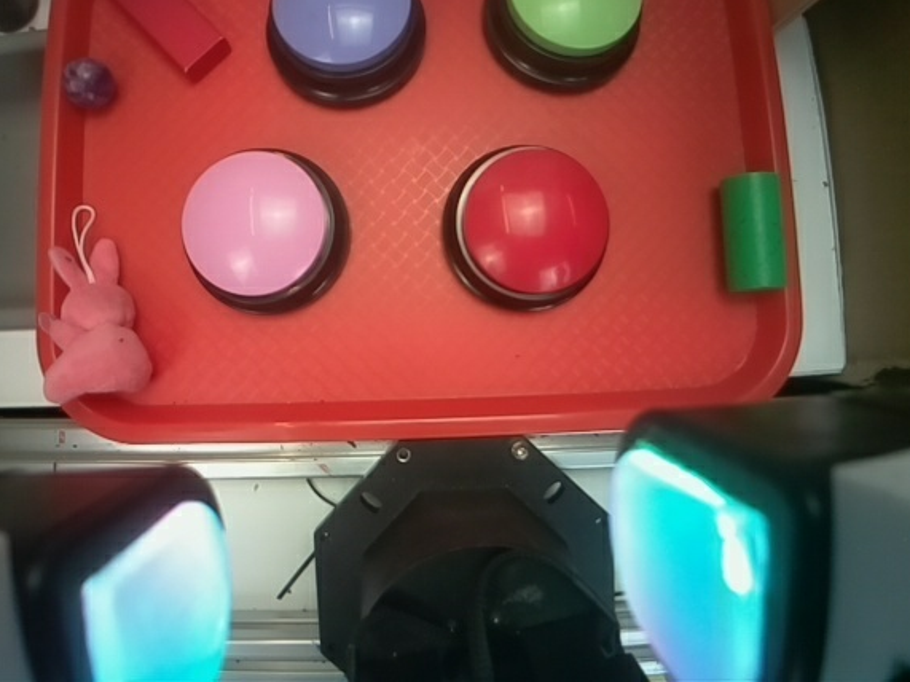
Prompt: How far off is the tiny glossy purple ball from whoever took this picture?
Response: 26.1 centimetres.

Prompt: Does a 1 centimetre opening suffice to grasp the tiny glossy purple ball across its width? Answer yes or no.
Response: No.

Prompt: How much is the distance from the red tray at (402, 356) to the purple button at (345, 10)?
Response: 17.8 centimetres.

